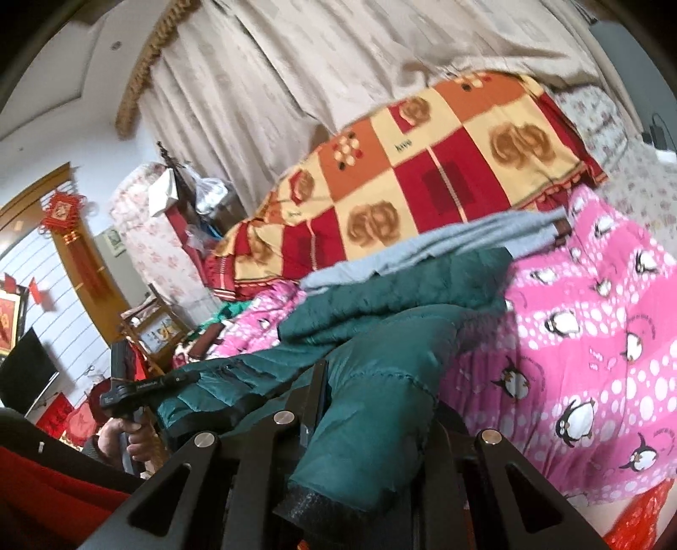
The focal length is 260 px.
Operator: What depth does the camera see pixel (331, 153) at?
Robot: 0.87 meters
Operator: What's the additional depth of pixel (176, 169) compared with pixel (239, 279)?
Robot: 0.33 meters
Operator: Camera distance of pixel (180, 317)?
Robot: 1.67 meters
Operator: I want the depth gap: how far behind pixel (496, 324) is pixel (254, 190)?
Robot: 1.01 meters
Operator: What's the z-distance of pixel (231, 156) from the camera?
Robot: 1.28 meters
